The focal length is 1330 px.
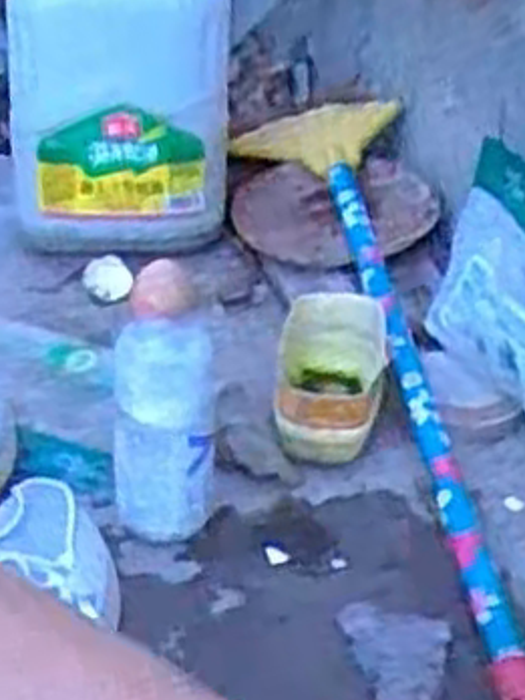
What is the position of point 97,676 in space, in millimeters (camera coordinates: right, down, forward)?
(-35, 69, 276)

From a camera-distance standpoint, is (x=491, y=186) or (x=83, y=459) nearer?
(x=83, y=459)

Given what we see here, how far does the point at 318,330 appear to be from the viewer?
1.07 m

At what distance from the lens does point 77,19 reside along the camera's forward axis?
1.11m

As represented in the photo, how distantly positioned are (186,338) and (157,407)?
0.05 m

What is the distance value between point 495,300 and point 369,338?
10.4 cm

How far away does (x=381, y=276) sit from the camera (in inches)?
44.40

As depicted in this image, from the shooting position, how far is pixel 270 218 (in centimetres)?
122.2

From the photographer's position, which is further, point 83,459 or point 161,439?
point 83,459

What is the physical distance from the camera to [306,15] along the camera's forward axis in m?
1.57

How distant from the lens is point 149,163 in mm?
1153

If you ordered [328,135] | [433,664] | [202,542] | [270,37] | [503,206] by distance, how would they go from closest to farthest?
[433,664]
[202,542]
[503,206]
[328,135]
[270,37]

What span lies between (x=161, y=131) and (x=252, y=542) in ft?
1.32

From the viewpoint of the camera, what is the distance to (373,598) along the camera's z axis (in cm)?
87.6

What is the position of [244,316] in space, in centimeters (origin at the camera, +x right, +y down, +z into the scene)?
(-1.7, -3.0, 119.1)

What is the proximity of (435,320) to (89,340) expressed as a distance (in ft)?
0.93

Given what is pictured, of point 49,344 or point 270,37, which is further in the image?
point 270,37

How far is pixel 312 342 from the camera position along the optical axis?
42.18 inches

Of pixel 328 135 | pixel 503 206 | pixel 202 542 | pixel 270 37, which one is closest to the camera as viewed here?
pixel 202 542

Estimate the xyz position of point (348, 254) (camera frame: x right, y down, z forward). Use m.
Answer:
(0.073, -0.081, 1.151)

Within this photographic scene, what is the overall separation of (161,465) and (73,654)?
1.903 feet

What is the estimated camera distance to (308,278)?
1160 millimetres
